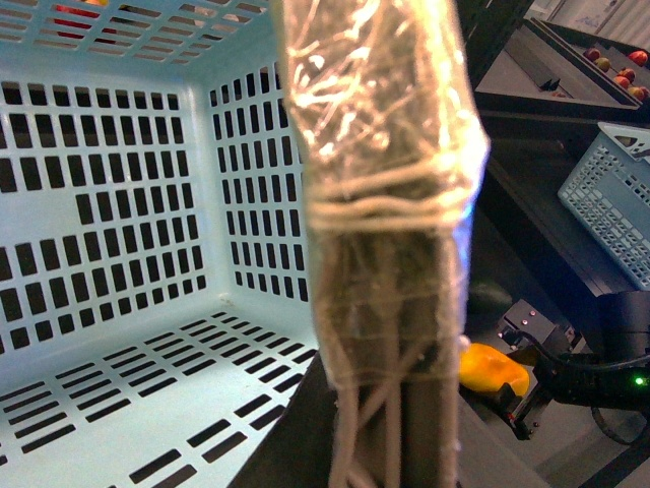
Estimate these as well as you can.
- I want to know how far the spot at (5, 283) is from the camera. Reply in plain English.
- The depth is 10.3 inches.
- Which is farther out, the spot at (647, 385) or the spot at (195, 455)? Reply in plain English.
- The spot at (647, 385), I'd say.
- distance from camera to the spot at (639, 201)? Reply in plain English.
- That's 33.7 inches.
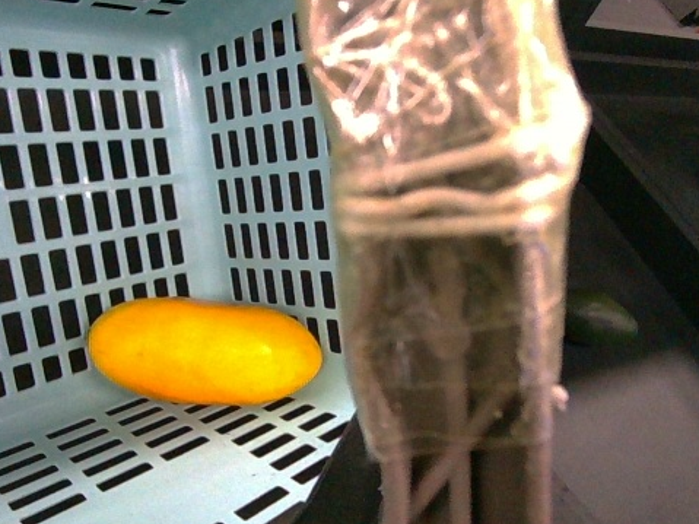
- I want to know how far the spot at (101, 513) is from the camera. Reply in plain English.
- The depth is 9.3 inches.
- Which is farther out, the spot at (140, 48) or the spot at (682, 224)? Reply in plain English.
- The spot at (682, 224), I'd say.
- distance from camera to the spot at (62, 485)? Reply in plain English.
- That's 9.9 inches.
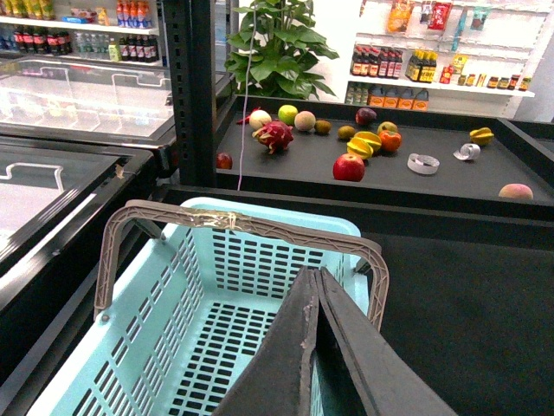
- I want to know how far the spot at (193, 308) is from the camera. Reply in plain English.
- The depth is 23.3 inches.
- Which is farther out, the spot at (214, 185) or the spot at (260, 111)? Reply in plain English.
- The spot at (260, 111), I'd say.
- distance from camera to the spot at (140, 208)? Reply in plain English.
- That's 13.5 inches.
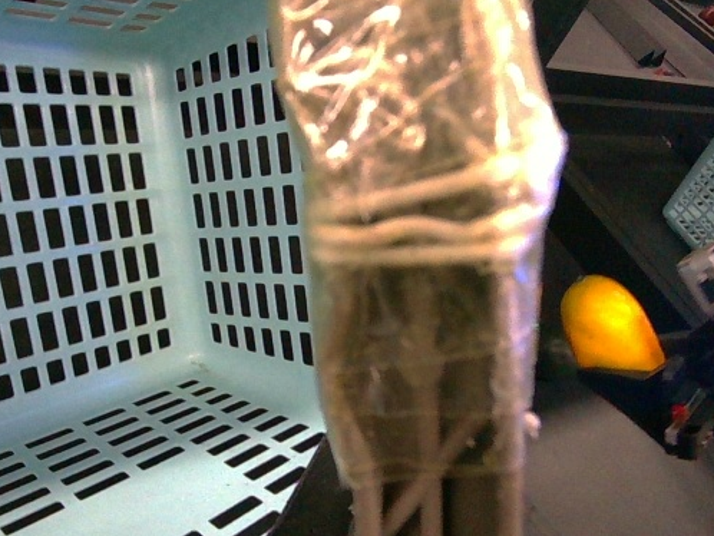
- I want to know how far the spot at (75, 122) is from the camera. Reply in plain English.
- The depth is 11.8 inches.
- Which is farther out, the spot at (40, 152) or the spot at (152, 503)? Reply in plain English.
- The spot at (40, 152), I'd say.
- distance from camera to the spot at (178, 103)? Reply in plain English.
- That's 12.8 inches.
